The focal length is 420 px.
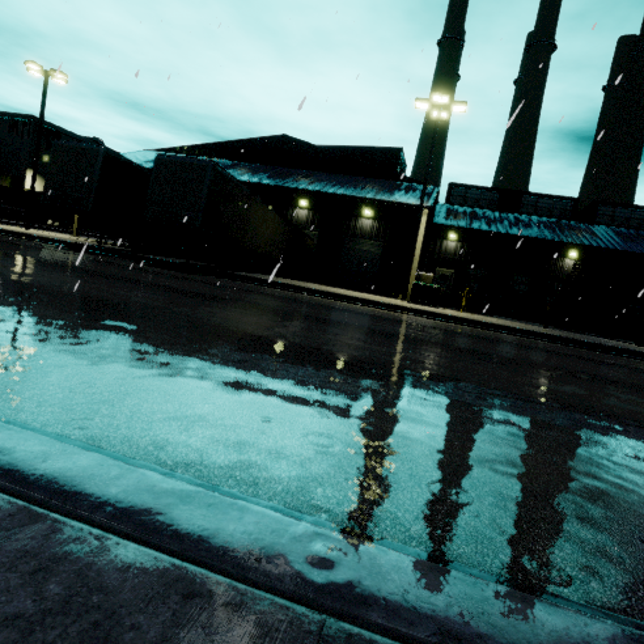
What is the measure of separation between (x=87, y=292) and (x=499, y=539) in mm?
7619

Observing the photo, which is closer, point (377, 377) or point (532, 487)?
point (532, 487)

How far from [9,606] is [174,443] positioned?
1507 mm

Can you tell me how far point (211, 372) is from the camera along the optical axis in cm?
405

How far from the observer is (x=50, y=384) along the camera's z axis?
10.1 ft

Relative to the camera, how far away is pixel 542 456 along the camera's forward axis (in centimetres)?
334

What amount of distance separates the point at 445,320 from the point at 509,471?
530 inches

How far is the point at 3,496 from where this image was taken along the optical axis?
139 centimetres

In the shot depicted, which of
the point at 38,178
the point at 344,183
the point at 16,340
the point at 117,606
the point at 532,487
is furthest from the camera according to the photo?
the point at 38,178

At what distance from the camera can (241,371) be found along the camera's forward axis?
4.27 metres

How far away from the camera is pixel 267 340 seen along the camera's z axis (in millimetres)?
6057

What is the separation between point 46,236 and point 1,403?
24.0m

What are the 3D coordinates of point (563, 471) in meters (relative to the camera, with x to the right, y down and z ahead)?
(1.79, 1.10, 3.09)

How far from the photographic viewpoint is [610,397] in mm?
6382

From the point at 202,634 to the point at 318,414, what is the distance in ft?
7.89

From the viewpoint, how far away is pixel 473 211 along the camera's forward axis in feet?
108

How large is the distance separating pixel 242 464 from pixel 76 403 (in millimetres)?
1266

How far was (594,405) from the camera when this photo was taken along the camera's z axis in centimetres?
561

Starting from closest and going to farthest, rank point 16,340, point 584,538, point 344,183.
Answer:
point 584,538 → point 16,340 → point 344,183

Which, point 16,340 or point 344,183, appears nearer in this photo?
point 16,340

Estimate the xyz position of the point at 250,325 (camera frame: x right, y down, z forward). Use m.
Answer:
(-1.20, 0.04, 7.16)

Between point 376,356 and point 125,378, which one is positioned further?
point 376,356

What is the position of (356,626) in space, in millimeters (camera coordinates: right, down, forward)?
(92, 781, 1115)
